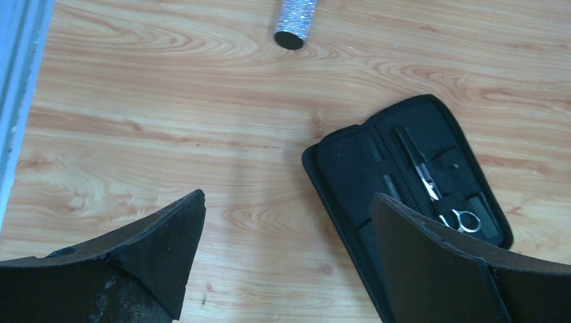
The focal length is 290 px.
<question>hmm, the scissors at (417,158)... left of my hand or right?</question>
<answer>Right!</answer>
<question>Am I, at my fingertips, closer than 55 cm to the glittery grey cylinder? Answer yes or no.</question>
<answer>Yes</answer>
<question>Checking: how far is the scissors at (417,158) from my camera right now? Roughly is fine.</question>
<answer>It's 36 cm away.</answer>
<question>I need to know whether the black case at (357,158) is less than 10 cm from the hand's fingertips. Answer yes or no.</question>
<answer>No</answer>
